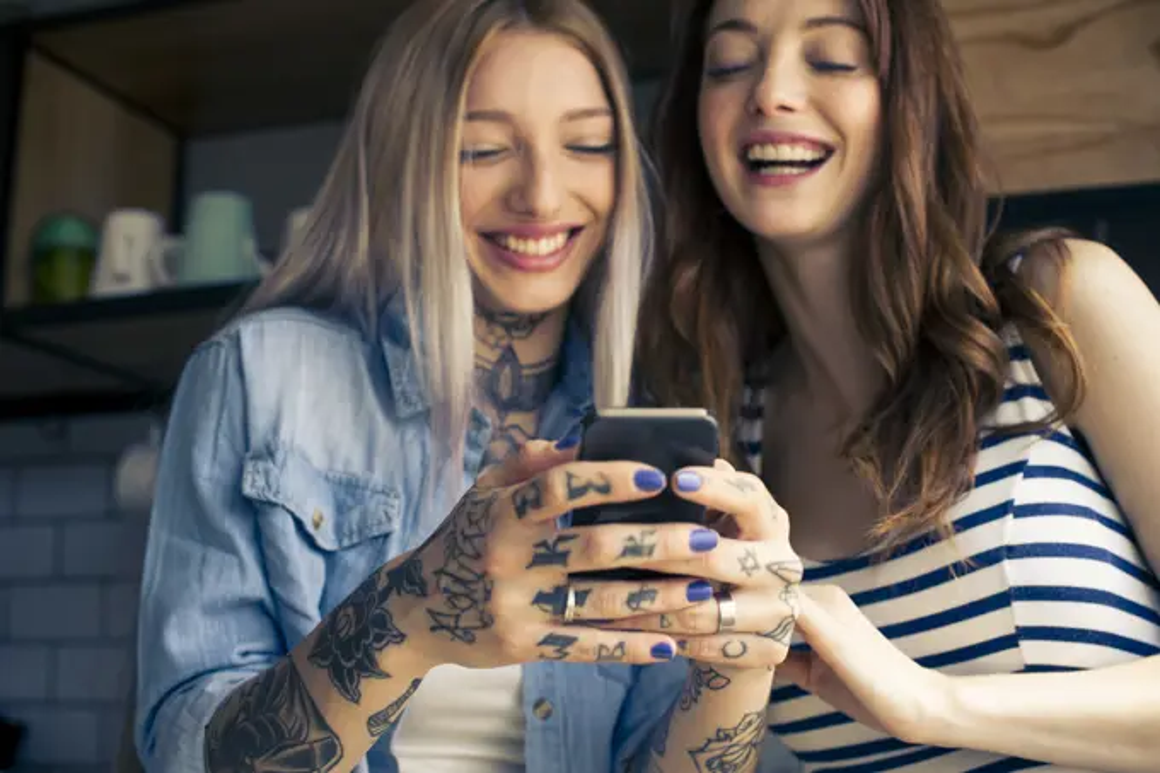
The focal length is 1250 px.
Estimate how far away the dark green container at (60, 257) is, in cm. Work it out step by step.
Endpoints: (64, 213), (64, 302)
Actual span ≈ 13.1 cm
Apparent span = 302 - 213 = 89 px
Distance from the camera = focal length × actual span / apparent span = 1250 × 13.1 / 89 = 184.0 cm
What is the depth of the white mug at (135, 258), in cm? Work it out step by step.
Endpoints: (95, 259), (176, 259)
Actual span ≈ 11.7 cm
Apparent span = 176 - 95 = 81 px
Distance from the camera = focal length × actual span / apparent span = 1250 × 11.7 / 81 = 180.6 cm
